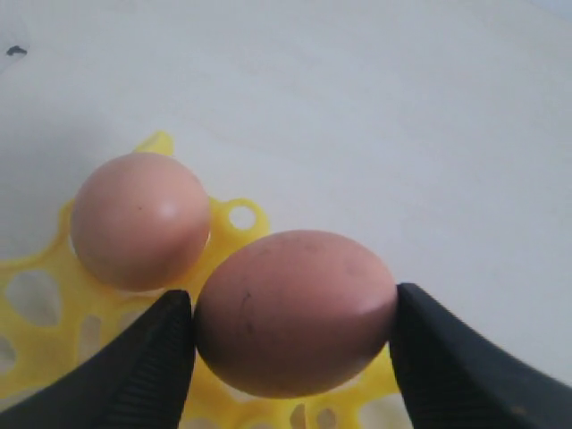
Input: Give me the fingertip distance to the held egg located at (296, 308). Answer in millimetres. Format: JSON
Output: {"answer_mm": 22}
